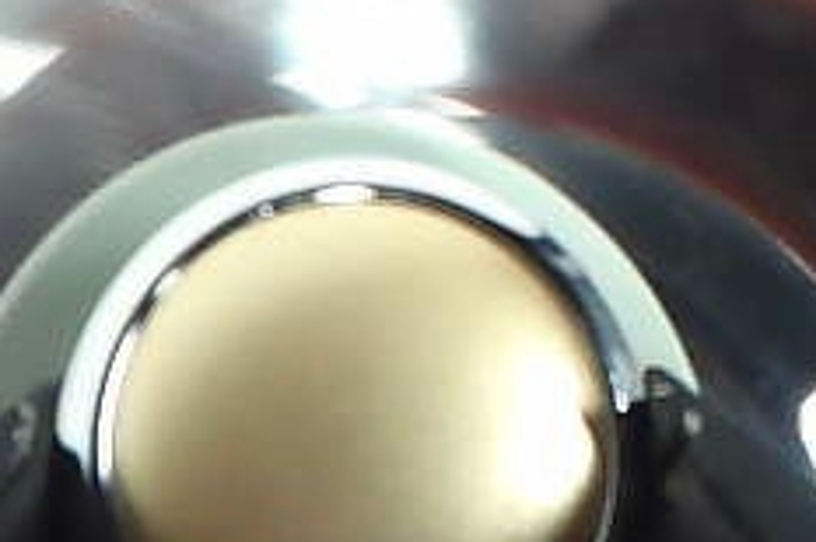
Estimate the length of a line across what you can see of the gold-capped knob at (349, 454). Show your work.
True size ≈ 3.6 cm
Endpoints: (113, 454), (611, 454)
Apparent size = 611 − 113 = 498 px
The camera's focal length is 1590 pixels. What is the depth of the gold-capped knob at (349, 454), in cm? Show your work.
Distance from the camera = focal length × true size ÷ apparent size = 1590 × 3.6 ÷ 498 = 11.5 cm
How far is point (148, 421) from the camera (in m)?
0.11
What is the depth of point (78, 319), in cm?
12.5
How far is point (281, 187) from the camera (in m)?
0.12
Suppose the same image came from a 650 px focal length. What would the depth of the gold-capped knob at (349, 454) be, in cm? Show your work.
Distance from the camera = focal length × true size ÷ apparent size = 650 × 3.6 ÷ 498 = 4.7 cm
